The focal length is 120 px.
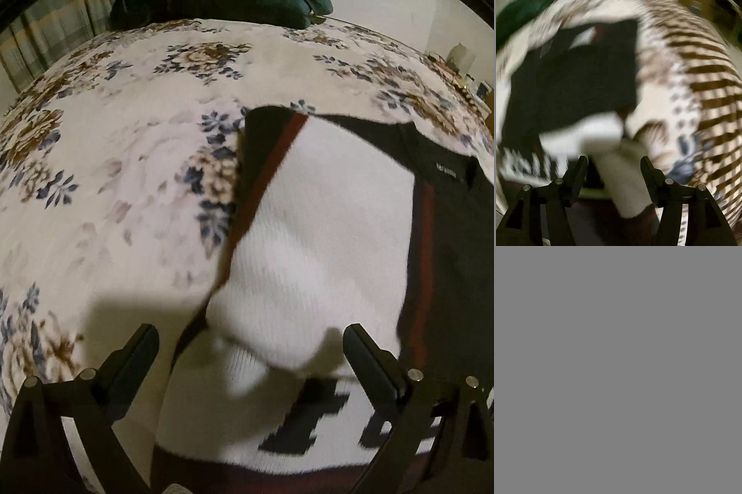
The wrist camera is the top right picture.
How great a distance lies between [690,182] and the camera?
14.8 cm

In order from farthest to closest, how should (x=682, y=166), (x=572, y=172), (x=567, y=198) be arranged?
(x=682, y=166), (x=572, y=172), (x=567, y=198)

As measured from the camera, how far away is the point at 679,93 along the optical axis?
17.1 cm

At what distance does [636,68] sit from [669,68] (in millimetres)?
58

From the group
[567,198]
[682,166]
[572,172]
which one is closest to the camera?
[567,198]

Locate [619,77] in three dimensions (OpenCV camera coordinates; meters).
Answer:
(0.001, -0.075, 0.184)

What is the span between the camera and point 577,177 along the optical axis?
8.4cm

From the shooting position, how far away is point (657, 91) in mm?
178

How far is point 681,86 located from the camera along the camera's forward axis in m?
0.17

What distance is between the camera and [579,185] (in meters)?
0.08

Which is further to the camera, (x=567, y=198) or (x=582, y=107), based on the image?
(x=582, y=107)

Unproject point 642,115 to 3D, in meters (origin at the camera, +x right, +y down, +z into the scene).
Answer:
(0.036, -0.011, 0.177)

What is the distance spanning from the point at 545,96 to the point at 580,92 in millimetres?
85

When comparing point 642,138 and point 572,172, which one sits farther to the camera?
point 642,138

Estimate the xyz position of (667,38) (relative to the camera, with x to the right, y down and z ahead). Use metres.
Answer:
(0.095, -0.167, 0.173)

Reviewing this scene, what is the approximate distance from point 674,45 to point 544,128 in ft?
0.98

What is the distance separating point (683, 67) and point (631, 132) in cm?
14.7

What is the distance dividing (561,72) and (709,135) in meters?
0.29

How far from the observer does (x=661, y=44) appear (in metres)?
0.17

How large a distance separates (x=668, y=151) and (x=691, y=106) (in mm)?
83

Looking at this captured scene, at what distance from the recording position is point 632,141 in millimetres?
174

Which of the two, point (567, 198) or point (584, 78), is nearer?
point (567, 198)

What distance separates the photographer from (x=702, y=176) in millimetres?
144
